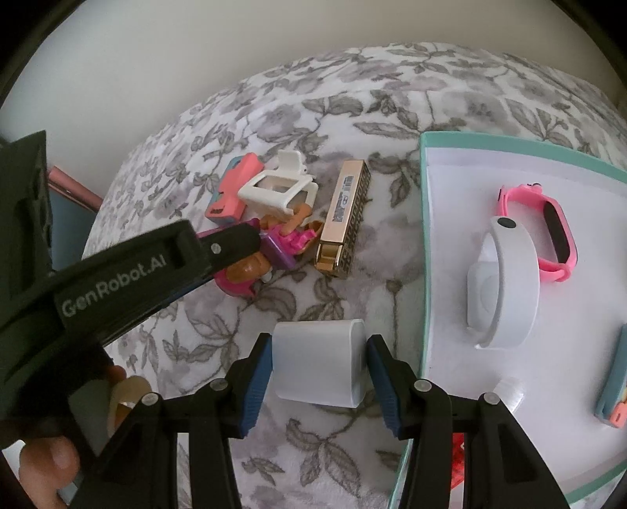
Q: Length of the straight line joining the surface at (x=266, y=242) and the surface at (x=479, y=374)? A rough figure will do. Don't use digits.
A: Fifteen centimetres.
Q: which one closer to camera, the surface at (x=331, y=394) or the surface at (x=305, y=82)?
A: The surface at (x=331, y=394).
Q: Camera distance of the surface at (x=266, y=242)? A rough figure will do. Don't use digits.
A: Fourteen centimetres.
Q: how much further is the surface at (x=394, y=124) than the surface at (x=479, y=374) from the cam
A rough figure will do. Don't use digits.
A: Seven centimetres.
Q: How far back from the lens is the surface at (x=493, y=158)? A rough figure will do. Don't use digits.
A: Twelve centimetres.
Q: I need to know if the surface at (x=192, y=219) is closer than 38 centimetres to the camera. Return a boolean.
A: True
